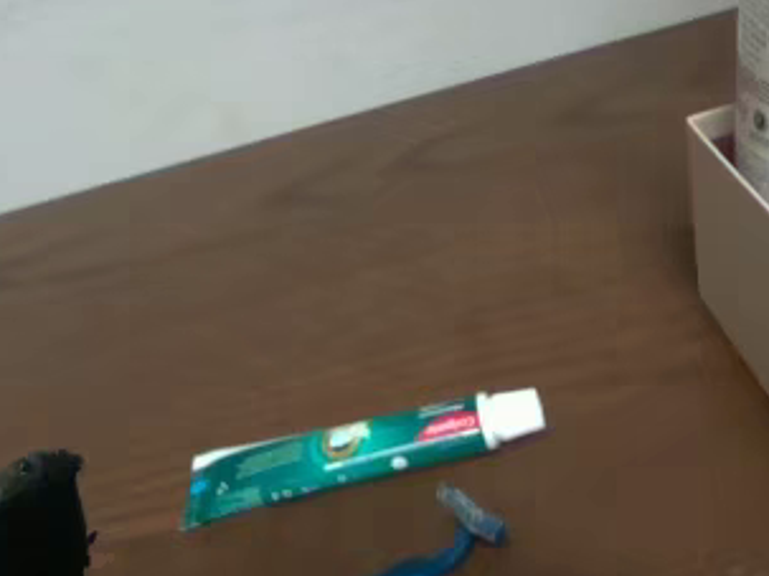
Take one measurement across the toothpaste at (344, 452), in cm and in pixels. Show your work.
True size ≈ 14.3 cm
Edges: (190, 492), (540, 402)
Apparent size = √((540 − 190)² + (492 − 402)²) = 361 px
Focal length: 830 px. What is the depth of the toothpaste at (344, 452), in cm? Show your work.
Distance = focal length × true size / apparent size = 830 × 14.3 / 361 = 32.9 cm
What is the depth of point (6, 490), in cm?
8.2
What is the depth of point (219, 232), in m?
0.51
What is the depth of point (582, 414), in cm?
32.6
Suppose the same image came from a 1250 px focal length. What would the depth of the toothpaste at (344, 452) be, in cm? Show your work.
Distance = focal length × true size / apparent size = 1250 × 14.3 / 361 = 49.5 cm
